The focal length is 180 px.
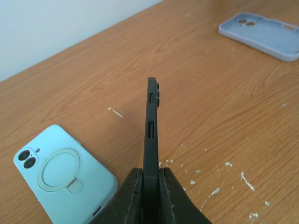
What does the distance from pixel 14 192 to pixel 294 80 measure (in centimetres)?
41.0

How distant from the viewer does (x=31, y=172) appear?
0.231 metres

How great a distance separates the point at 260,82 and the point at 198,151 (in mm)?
148

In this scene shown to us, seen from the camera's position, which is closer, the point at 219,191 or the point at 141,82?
the point at 219,191

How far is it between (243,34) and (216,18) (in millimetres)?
94

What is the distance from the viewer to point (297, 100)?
23.7 centimetres

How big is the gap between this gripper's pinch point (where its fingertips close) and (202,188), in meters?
0.124

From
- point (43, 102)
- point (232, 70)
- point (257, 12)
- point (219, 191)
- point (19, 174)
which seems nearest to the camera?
point (219, 191)

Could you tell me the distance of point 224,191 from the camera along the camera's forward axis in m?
0.188

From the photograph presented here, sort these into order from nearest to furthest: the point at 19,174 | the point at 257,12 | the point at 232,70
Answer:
the point at 19,174 < the point at 232,70 < the point at 257,12

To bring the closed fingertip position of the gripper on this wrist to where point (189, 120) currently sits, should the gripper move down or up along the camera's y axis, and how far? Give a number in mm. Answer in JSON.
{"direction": "up", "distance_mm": 23}

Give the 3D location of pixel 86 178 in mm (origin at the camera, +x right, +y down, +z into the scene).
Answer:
(-72, 77, 213)

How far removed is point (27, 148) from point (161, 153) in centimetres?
19.1

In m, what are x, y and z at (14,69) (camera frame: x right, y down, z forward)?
(-0.310, -0.100, 0.421)

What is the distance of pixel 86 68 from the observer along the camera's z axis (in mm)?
376

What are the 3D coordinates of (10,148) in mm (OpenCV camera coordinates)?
(-214, 55, 281)

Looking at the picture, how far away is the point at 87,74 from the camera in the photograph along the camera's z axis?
362 mm

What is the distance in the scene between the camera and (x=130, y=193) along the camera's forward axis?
0.065 meters

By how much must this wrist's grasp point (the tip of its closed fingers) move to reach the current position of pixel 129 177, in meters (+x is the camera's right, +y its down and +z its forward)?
(-0.009, -0.007, -0.016)

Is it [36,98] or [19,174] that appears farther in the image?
[36,98]

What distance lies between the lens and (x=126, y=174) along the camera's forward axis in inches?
8.64

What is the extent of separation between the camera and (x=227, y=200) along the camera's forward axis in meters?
0.183

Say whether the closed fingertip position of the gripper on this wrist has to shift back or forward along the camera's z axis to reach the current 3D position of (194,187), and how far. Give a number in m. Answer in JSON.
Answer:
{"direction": "forward", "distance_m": 0.101}

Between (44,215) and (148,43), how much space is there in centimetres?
34.6

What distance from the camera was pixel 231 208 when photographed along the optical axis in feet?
0.585

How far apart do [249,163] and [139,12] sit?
0.464 metres

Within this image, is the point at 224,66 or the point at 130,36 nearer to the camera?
the point at 224,66
